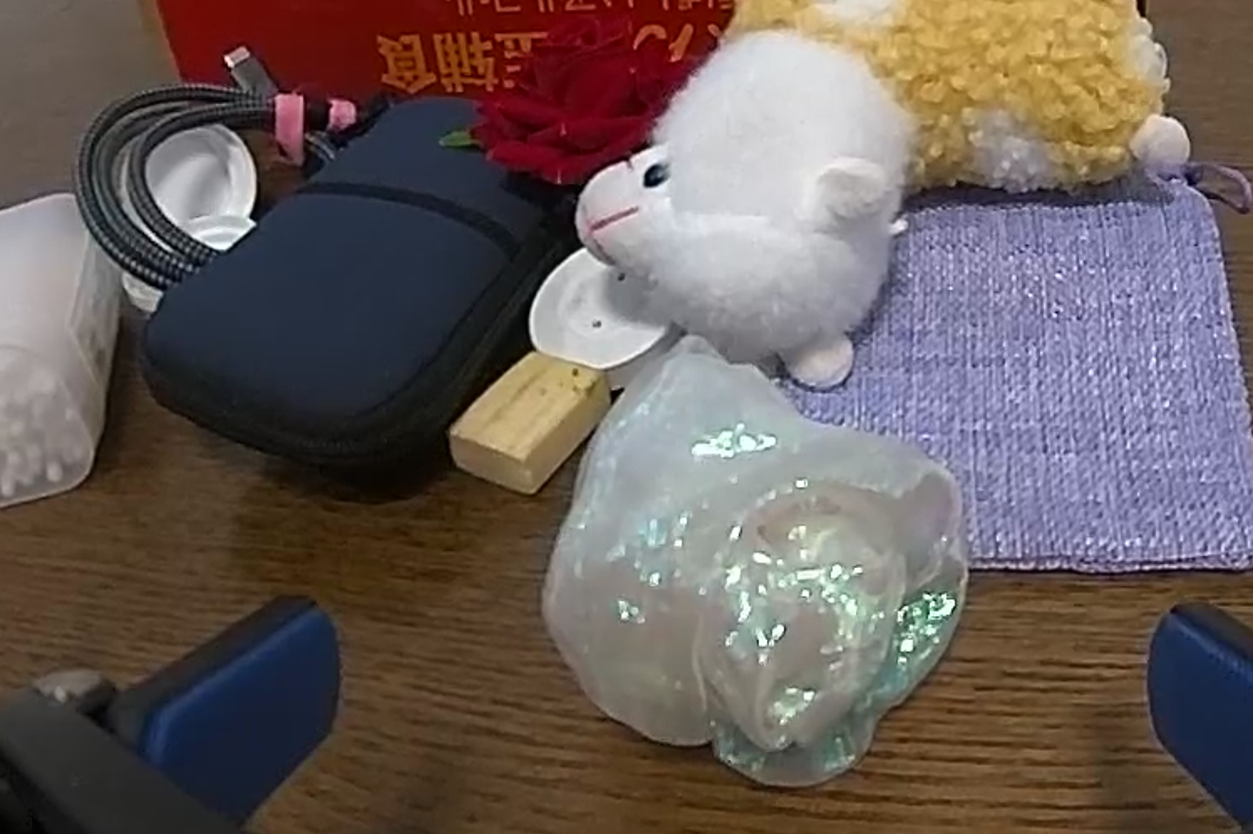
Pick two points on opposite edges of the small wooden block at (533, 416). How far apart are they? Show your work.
Physical span ≈ 3.3 cm
Endpoints: (478, 476), (581, 366)
Span in the image = √((581 - 478)² + (476 - 366)²) = 151 px
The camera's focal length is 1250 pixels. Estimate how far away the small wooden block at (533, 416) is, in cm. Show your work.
Distance from the camera = focal length × physical span / span in the image = 1250 × 3.3 / 151 = 27.3 cm
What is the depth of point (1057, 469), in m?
0.24
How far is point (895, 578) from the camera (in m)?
0.17
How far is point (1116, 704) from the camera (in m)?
0.20
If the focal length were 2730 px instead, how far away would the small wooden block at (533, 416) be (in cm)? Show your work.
Distance from the camera = focal length × physical span / span in the image = 2730 × 3.3 / 151 = 59.7 cm
